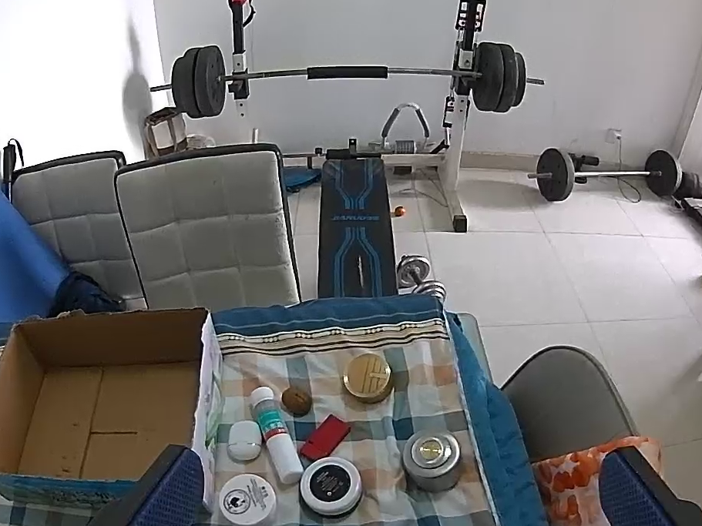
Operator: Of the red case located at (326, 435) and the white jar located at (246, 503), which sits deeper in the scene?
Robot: The red case
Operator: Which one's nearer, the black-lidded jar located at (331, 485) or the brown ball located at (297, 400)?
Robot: The black-lidded jar
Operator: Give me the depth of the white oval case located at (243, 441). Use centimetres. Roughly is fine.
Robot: 59cm
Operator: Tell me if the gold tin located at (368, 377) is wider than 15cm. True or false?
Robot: False
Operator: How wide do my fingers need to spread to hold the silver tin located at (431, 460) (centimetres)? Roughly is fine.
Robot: 7cm
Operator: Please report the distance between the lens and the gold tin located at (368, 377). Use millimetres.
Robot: 643mm
